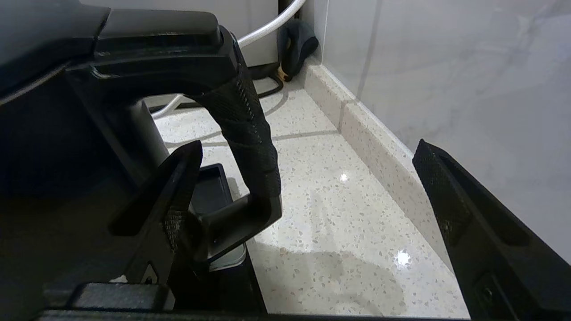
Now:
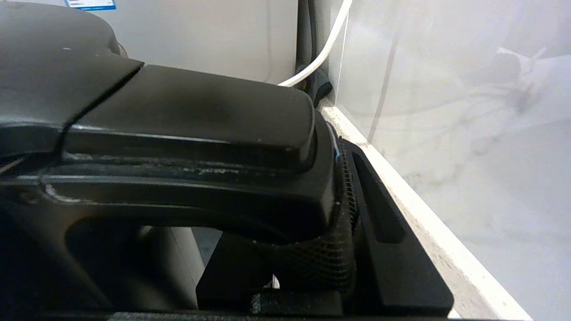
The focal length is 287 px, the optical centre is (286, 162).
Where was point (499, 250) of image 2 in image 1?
hidden
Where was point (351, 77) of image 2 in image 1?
[337, 29]
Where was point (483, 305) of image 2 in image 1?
hidden
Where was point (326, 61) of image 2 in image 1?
[310, 12]
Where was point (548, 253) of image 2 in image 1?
[551, 201]
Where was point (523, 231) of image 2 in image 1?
[524, 179]
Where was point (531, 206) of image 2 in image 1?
[535, 150]
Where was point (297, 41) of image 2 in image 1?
out of view
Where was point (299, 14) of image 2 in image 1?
out of view
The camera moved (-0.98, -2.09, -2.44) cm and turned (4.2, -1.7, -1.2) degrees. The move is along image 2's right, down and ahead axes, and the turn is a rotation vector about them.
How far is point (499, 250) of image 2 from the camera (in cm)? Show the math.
In image 1: hidden, so can't triangulate
Depth ≈ 21.7 cm
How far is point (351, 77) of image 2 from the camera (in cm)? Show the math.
In image 1: (337, 29)
Lens distortion: small
With the camera's turn undone = (337, 29) rotated by (-4.2, 1.7, 1.2) degrees = (347, 54)
Parallax in y = 54 − 77 = -23 px
Pixels from centre = 54 − 162 = -108 px
Depth = (focal length × move down − pixels from centre × move ahead) ÷ parallax = (287 × (-2.09) − (-108) × (-2.44)) ÷ (-23) = (-599.83 − 263.52) ÷ (-23) = -863.35 ÷ (-23) = 37.5 cm
